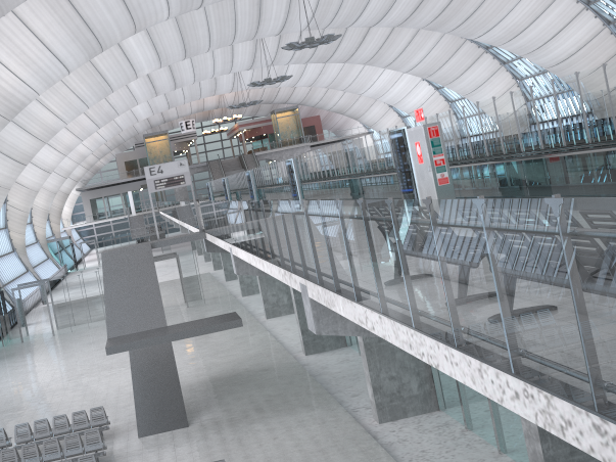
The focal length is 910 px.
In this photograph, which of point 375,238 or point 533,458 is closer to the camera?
point 375,238

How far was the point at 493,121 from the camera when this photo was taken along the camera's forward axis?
20.8 metres

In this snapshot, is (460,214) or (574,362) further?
(460,214)

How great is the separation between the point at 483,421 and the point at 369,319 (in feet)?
39.5

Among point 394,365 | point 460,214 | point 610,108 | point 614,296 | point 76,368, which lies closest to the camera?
point 614,296

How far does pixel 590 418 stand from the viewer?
465 cm

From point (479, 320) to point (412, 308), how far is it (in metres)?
1.49

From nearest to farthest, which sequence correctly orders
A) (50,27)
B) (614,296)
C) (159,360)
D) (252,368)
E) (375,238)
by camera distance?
1. (614,296)
2. (375,238)
3. (159,360)
4. (252,368)
5. (50,27)

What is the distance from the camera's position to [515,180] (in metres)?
16.6

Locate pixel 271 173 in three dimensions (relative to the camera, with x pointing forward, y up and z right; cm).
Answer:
(5537, 354, -226)

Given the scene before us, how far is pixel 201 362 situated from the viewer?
34.5 meters

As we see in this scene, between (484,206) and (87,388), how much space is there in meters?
30.1

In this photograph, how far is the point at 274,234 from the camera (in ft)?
46.4

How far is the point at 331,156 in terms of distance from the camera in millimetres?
37986

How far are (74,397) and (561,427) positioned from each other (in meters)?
29.4

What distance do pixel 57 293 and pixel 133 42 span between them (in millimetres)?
19114

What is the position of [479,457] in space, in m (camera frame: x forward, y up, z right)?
(19.35, -4.63, 3.50)

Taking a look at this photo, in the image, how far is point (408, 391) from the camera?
75.4 ft

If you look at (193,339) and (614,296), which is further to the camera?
(193,339)

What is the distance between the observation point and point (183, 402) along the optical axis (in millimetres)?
26589

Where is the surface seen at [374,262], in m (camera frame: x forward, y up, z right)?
(8.22, -0.27, 0.59)

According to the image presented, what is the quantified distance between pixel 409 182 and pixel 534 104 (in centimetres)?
297

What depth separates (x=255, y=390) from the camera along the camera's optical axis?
92.7 feet
